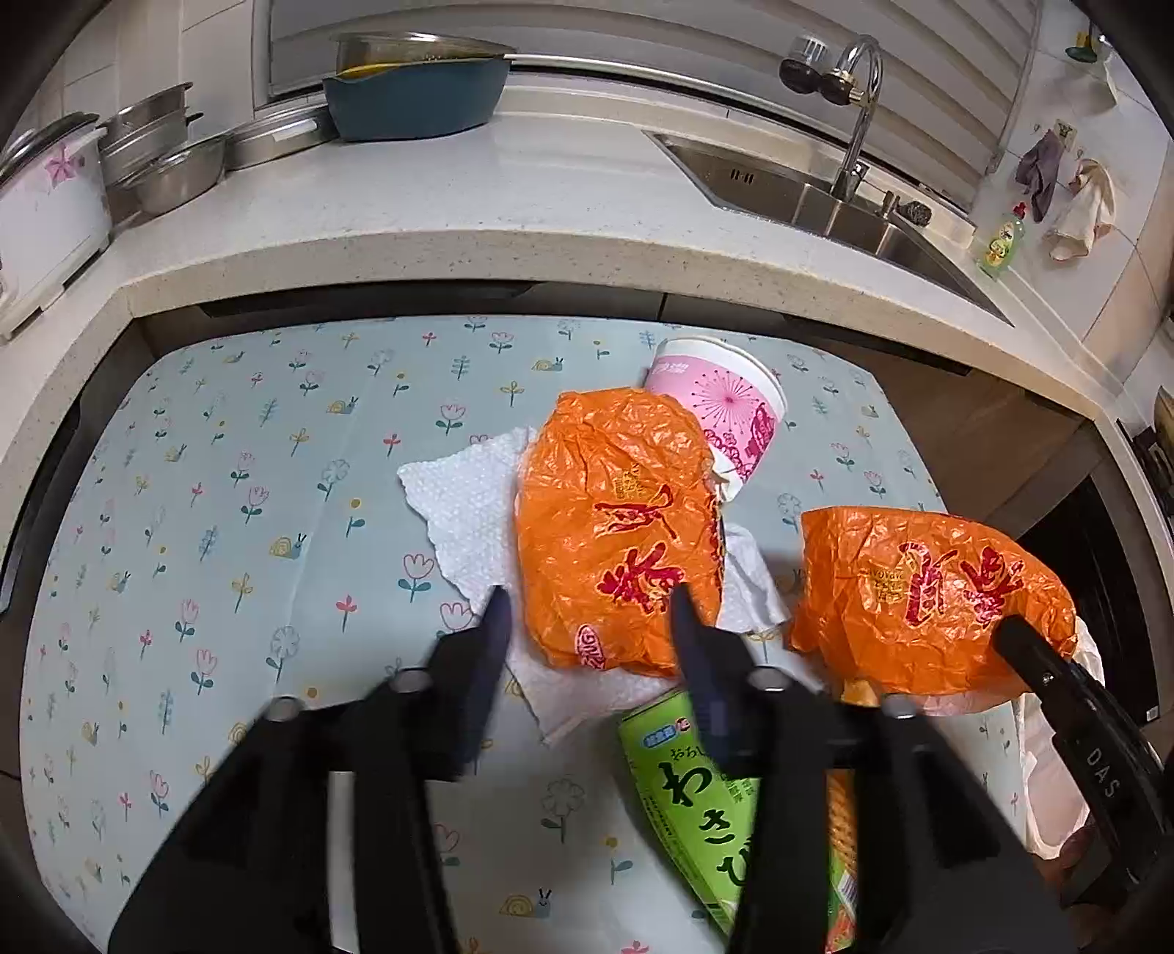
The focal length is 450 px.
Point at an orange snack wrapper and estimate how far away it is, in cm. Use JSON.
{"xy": [617, 501], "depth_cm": 17.9}
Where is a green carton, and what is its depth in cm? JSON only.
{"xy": [698, 809], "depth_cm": 12.1}
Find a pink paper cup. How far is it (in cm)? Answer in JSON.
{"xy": [731, 392], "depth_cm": 23.8}
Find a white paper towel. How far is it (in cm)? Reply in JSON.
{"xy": [462, 494], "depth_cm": 21.5}
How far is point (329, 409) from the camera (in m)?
0.243
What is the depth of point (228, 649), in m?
0.151
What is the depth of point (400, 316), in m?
0.305
